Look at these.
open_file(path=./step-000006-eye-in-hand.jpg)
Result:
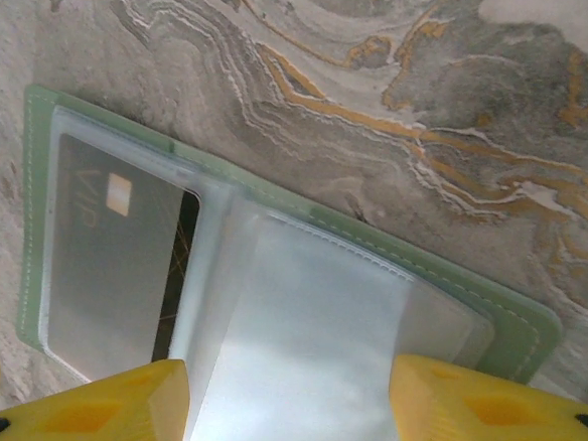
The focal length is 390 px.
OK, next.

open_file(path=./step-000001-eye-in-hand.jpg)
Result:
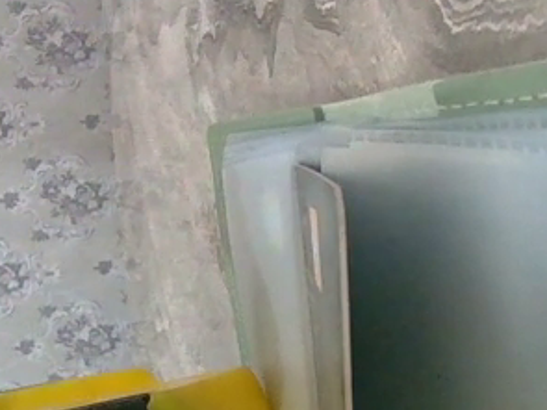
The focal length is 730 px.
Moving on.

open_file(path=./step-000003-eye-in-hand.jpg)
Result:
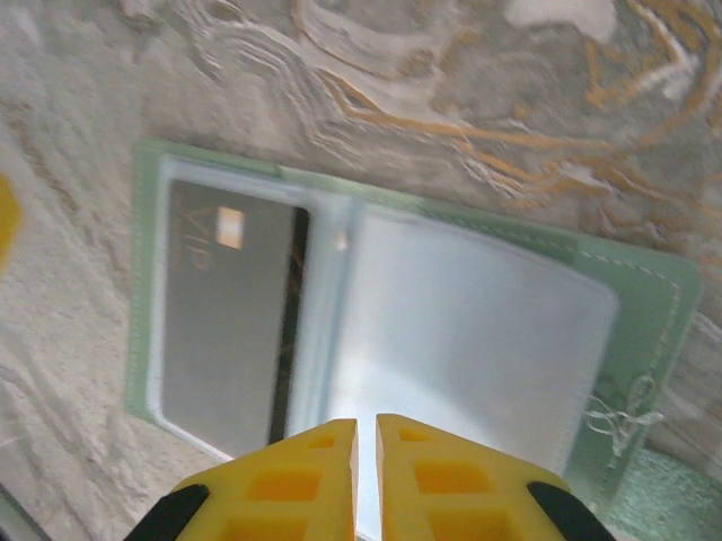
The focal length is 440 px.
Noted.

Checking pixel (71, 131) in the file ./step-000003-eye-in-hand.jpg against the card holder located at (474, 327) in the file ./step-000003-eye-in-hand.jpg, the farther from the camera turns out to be pixel (71, 131) in the file ./step-000003-eye-in-hand.jpg.
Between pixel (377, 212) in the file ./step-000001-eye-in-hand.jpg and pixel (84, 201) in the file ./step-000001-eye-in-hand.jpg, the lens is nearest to pixel (377, 212) in the file ./step-000001-eye-in-hand.jpg.
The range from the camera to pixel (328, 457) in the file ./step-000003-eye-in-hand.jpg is 0.073 metres.
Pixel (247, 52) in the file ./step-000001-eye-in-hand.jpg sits 0.184 metres from the camera.
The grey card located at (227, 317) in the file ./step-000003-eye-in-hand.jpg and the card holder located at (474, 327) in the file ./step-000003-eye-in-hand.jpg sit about 0.083 metres from each other.
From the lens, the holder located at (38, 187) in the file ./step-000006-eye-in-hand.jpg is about 0.132 metres away.
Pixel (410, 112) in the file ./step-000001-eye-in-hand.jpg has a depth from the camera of 0.101 metres.
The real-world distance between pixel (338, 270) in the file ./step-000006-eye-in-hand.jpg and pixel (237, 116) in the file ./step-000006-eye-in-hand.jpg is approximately 0.048 metres.
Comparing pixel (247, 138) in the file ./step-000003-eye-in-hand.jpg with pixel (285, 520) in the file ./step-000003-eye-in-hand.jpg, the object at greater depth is pixel (247, 138) in the file ./step-000003-eye-in-hand.jpg.
